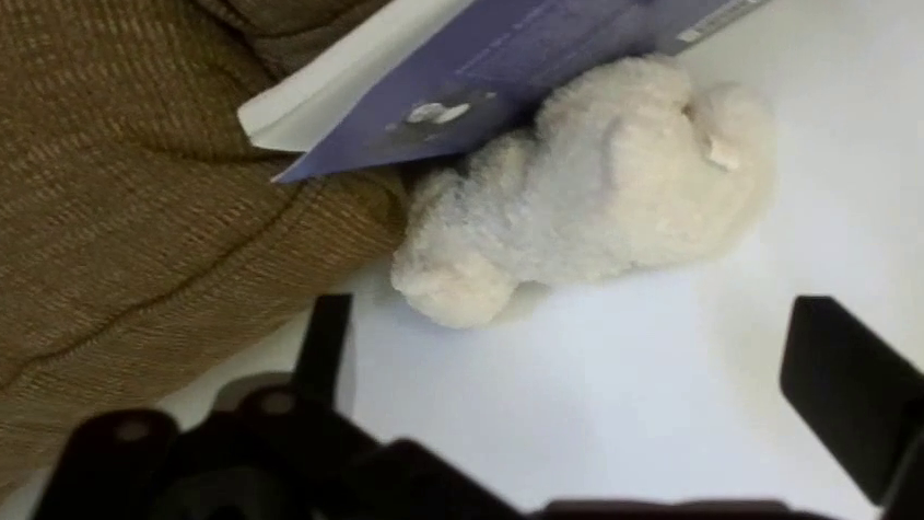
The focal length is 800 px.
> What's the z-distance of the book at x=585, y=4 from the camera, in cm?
roughly 25.9 centimetres
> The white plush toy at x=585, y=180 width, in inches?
roughly 3.2 inches
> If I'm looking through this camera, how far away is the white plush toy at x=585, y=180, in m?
roughly 0.313 metres
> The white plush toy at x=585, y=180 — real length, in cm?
roughly 16.9 centimetres
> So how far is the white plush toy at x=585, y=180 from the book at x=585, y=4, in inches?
roughly 3.0 inches
